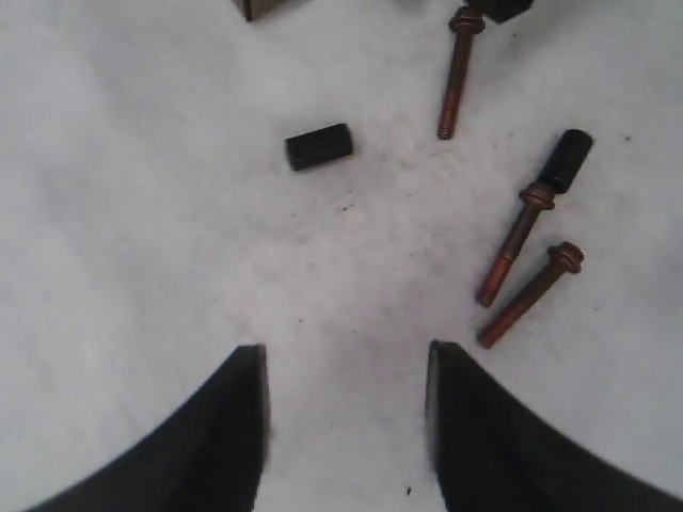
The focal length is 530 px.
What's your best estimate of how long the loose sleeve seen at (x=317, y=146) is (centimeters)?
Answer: approx. 3.6 cm
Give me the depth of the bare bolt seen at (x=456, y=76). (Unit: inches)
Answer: approx. 11.6 in
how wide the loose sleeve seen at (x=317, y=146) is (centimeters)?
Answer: approx. 1.8 cm
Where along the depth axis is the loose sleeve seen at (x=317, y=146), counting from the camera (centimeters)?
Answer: approx. 27.1 cm
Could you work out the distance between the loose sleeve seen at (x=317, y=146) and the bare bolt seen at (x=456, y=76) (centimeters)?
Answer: approx. 9.1 cm
